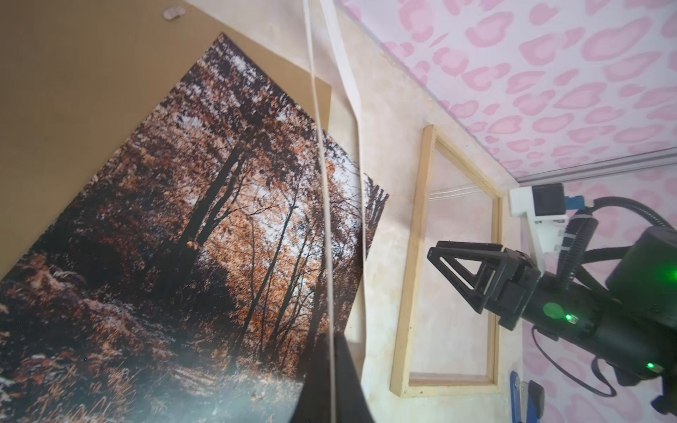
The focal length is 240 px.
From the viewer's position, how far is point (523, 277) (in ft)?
0.771

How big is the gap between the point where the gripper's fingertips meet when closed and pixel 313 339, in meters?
0.214

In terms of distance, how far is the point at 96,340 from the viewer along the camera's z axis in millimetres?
183

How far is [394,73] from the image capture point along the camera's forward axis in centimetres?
43.7

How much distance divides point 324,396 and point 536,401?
0.761 meters

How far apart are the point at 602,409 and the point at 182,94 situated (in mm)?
1000

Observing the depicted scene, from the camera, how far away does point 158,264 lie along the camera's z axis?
20.9 centimetres

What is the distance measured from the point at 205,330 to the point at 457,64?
57.7cm

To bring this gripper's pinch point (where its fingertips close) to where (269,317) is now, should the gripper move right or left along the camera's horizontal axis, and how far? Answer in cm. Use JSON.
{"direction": "left", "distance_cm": 6.4}

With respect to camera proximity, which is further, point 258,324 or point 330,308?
point 330,308

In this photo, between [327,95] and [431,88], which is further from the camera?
[431,88]

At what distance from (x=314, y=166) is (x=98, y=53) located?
21.9 centimetres

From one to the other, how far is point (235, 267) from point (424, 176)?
349 millimetres

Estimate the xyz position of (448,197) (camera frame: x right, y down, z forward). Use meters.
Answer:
(0.252, -0.028, 0.503)

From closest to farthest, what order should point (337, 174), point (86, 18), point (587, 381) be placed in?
point (86, 18), point (337, 174), point (587, 381)

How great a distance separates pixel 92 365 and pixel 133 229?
0.098m

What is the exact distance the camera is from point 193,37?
24.6 cm

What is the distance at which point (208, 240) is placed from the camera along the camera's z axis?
0.233 m

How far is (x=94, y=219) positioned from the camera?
18.9cm

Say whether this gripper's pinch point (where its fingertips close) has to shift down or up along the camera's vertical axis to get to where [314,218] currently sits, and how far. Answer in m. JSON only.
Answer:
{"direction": "up", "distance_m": 0.043}

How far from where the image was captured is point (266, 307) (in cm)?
25.7

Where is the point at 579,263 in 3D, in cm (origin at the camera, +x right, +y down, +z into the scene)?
(24.5, 4.7, 23.2)

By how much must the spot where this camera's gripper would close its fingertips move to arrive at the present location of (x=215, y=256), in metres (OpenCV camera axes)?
(-0.111, -0.010, 0.142)

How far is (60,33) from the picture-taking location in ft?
0.622

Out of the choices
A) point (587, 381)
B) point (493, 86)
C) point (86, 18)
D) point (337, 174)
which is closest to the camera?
point (86, 18)

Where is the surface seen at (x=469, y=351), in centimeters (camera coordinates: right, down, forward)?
(28.7, 26.8, 48.7)

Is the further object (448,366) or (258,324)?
(448,366)
